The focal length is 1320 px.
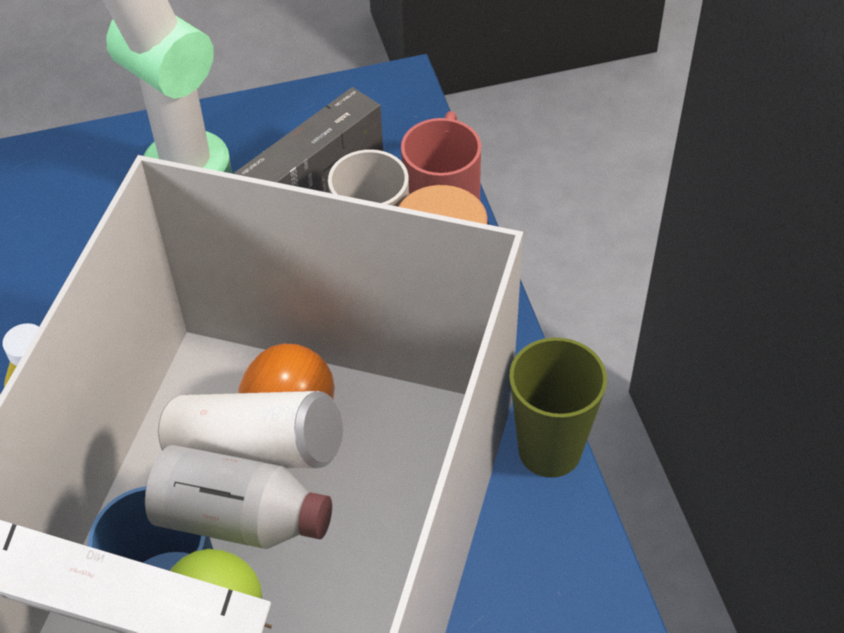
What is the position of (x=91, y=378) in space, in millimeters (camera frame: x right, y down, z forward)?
(-249, 46, 992)

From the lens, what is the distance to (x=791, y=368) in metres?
1.445

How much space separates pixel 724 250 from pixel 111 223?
2.725 ft

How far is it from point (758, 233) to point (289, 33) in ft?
4.571

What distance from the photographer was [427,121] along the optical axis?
1.204 meters

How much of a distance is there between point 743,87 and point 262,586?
29.75 inches

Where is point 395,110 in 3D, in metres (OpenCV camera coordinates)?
(-0.027, -0.210, 1.341)

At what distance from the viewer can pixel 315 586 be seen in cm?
101.7

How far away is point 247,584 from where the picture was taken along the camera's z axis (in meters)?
0.869

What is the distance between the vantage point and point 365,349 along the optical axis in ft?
3.650

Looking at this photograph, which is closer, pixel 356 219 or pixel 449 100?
pixel 356 219

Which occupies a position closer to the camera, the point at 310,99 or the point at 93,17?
the point at 310,99

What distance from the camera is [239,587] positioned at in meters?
0.863

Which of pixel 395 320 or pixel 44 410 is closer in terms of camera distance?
pixel 44 410

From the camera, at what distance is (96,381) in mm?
1001

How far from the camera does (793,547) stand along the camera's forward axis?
5.101ft

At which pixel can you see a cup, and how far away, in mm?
(555, 390), 1070 mm

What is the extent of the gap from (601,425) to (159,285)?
108.4cm
